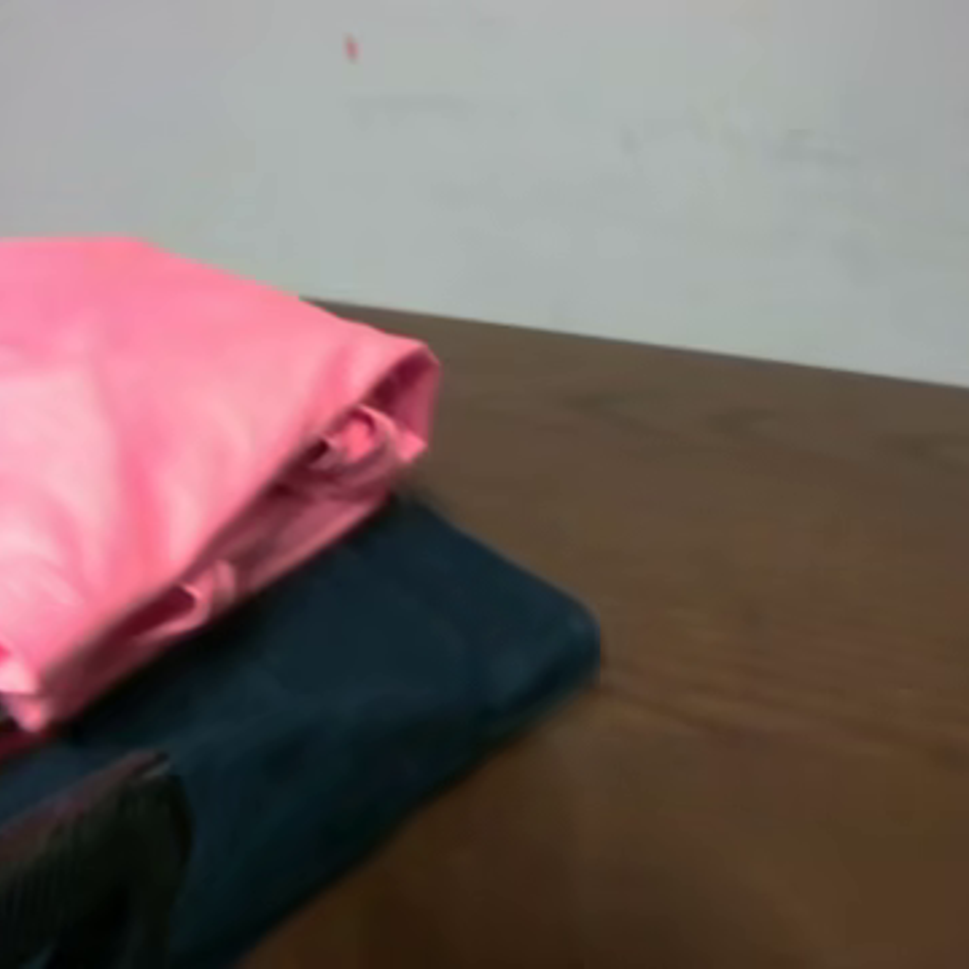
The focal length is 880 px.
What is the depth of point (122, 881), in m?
0.083
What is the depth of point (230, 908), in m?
0.217
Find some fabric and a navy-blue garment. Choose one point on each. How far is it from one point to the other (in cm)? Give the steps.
Fabric: at (71, 429), depth ≈ 22.6 cm
Navy-blue garment: at (351, 687), depth ≈ 25.0 cm
Gap in the image plane ≈ 9.8 cm
Depth gap = 25.0 - 22.6 = 2.4 cm
Total distance = √(gap in the image plane² + depth gap²) = √(9.8² + 2.4²) = 10.1 cm
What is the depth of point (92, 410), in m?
0.232
